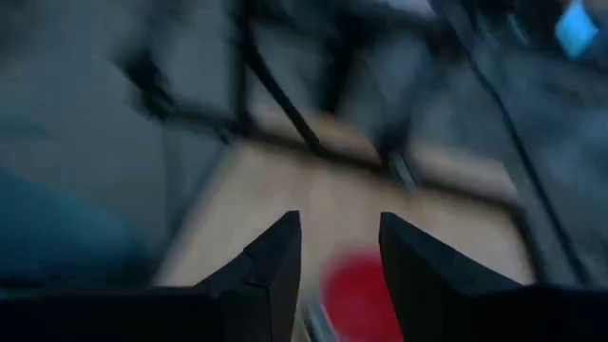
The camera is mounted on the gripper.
Depth ordering question: the spot at (209,101) in front of the spot at (189,180) relative to the camera? (Y/N)
N
Depth ordering question: the spot at (304,197) in front of the spot at (351,304) relative to the camera? (Y/N)
N
Depth ordering question: the spot at (447,112) in front of the spot at (330,138) relative to the camera? (Y/N)
N
What's the depth of the spot at (348,80) in this frame? (in cm)
Estimated at 103.6 centimetres.
What distance separates the spot at (209,101) from the spot at (351,304)? (in cm)
Looks like 63.4 centimetres.
